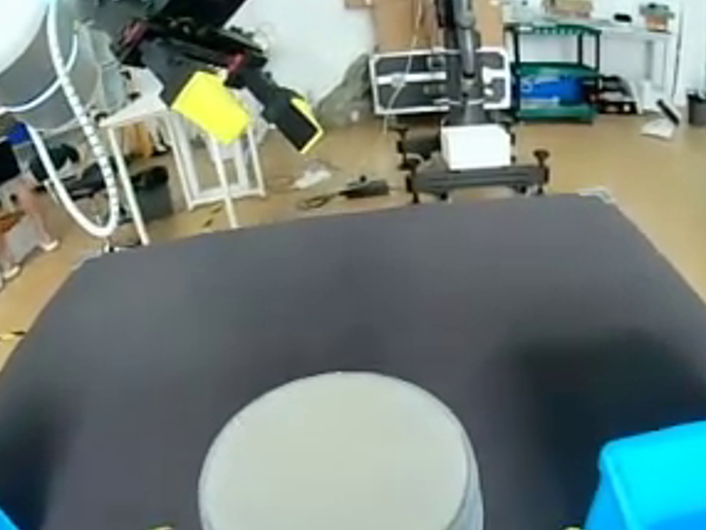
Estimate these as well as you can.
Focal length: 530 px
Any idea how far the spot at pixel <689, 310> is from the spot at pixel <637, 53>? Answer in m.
Around 4.30 meters
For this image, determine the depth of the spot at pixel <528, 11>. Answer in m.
Around 3.63 meters
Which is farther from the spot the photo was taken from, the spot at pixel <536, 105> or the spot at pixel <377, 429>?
The spot at pixel <536, 105>
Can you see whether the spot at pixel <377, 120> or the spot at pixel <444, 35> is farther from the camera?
The spot at pixel <377, 120>
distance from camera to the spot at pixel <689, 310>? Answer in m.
Around 0.38 meters
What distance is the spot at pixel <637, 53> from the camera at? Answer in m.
Around 3.67 meters
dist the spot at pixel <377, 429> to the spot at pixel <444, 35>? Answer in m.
Around 2.49 meters
